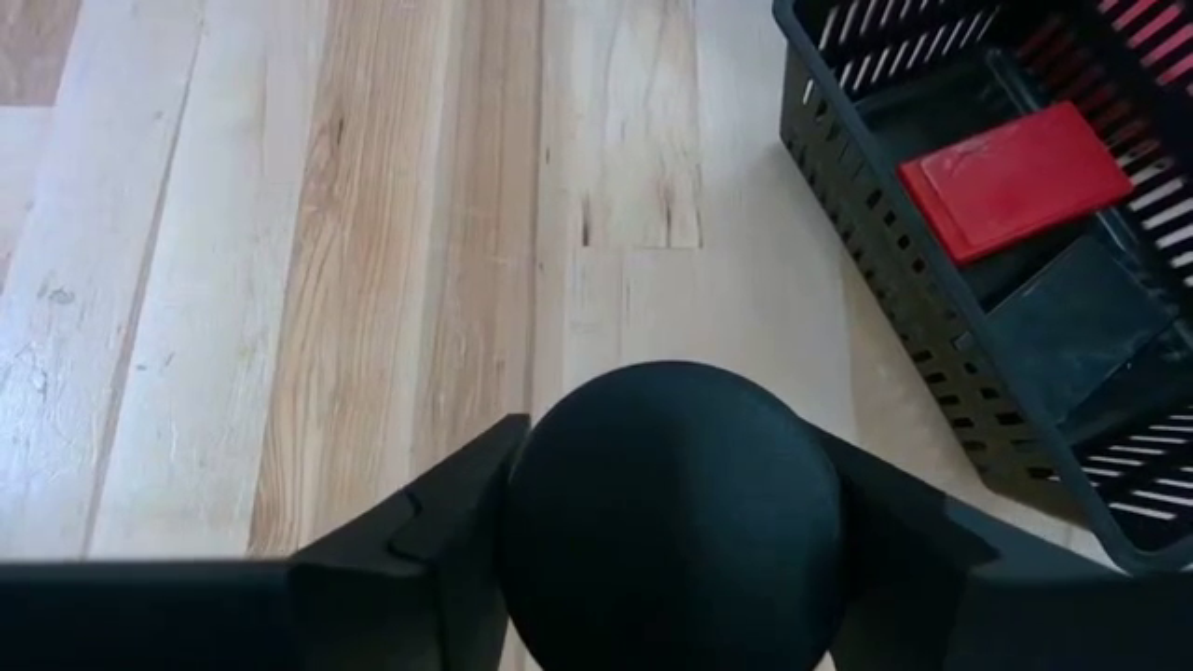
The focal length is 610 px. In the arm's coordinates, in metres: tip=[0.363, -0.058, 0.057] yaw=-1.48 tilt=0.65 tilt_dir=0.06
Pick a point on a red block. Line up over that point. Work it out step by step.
Red block: at (1029, 176)
Spot straight below the gripper: (656, 441)
Error right in the image ≈ 0.121 m
Error up in the image ≈ 0.084 m
Image right, in the arm's axes = (cos(yaw), sin(yaw)) = (cos(-1.48), sin(-1.48)) = (0.091, -0.996)
Image up, in the arm's axes = (-sin(yaw), cos(yaw)) = (0.996, 0.091)
Move = error right × image right + error up × image up = 0.121 × (0.091, -0.996) + 0.084 × (0.996, 0.091) = (0.095, -0.113) m
Goal = tip + move = (0.363, -0.058) + (0.095, -0.113) = (0.458, -0.171) m
Distance to move = √(0.095² + (-0.113)²) = 0.148 m
Lined up before moving (within 0.02 m)? 0.148 ≥ 0.02, so no
